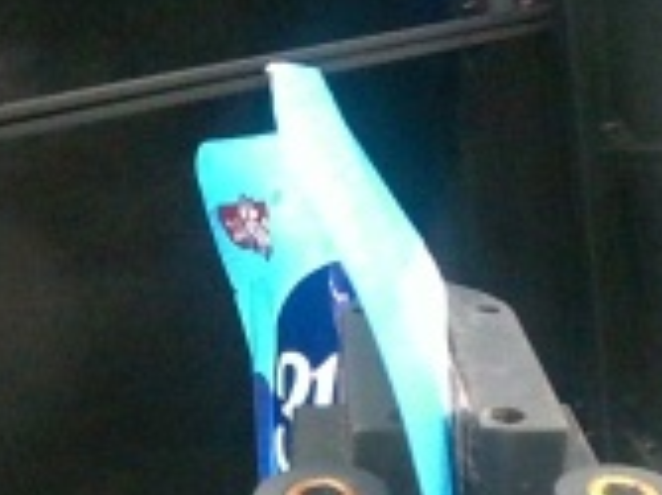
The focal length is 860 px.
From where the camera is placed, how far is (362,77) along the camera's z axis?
1.315 meters

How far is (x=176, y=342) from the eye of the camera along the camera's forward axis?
1254 mm

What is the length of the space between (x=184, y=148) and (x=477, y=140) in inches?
19.30

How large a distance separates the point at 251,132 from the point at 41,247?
13.14 inches

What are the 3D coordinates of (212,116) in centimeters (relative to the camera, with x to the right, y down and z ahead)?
(-16.5, -18.1, 122.1)

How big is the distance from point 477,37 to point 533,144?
0.211m

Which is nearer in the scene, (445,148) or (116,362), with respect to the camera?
(116,362)

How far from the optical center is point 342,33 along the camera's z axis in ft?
4.212

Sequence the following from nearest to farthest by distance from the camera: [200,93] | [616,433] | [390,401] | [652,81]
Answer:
[390,401] < [200,93] < [652,81] < [616,433]

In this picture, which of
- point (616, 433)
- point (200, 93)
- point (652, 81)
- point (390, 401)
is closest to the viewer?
point (390, 401)

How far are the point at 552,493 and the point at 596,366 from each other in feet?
4.902

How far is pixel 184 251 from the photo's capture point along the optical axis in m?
1.243

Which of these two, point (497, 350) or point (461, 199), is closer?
point (497, 350)

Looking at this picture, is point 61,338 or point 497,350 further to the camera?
point 61,338

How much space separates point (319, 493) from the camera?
0.073m

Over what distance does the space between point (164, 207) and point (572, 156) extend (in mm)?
660

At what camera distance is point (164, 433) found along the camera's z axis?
126.3cm

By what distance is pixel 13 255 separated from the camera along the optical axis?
44.49 inches

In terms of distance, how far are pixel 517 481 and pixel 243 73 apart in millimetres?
1117

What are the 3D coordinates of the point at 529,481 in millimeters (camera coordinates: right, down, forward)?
(18, 21, 75)

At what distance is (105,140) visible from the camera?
1159 mm

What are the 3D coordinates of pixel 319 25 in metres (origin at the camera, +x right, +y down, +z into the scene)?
(-0.016, -0.317, 1.263)

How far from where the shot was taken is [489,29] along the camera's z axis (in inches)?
52.72
